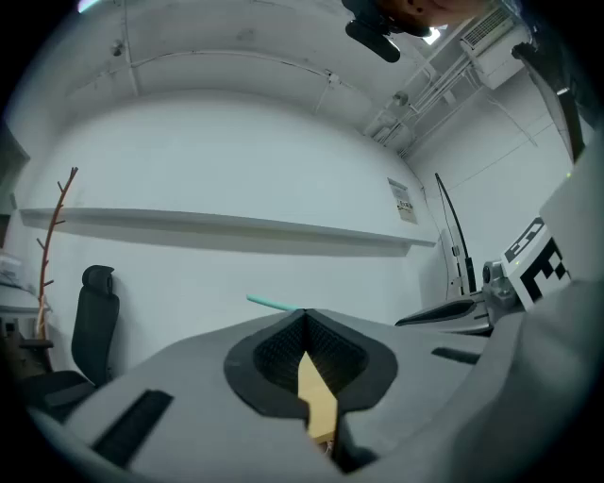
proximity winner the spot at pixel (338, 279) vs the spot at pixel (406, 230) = the spot at pixel (338, 279)
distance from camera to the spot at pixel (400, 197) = 57.4 inches
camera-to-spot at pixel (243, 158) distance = 33.5 inches
